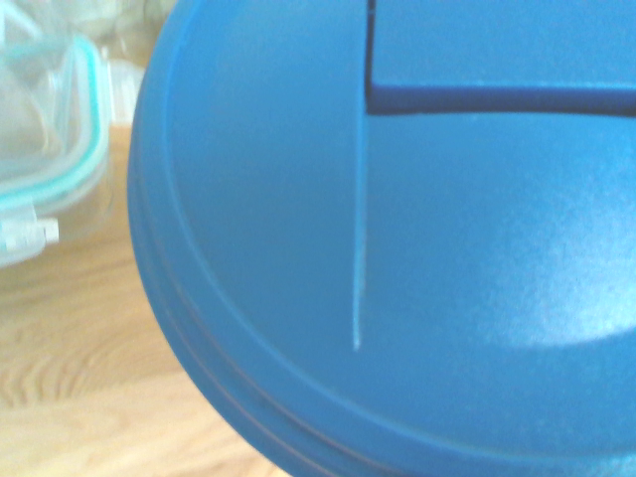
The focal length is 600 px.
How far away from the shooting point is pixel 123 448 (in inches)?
12.48

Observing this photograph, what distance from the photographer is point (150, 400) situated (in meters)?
0.33

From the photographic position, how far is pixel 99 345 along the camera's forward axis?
1.135ft

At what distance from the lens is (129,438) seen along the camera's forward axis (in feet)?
1.05

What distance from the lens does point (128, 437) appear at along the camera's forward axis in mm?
320

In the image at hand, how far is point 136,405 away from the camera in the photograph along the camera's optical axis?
0.33 m

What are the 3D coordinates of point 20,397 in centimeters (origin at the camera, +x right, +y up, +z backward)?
(-16.2, -8.9, -33.0)

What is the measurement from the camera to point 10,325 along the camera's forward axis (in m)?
0.35

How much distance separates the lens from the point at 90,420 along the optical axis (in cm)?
32.4
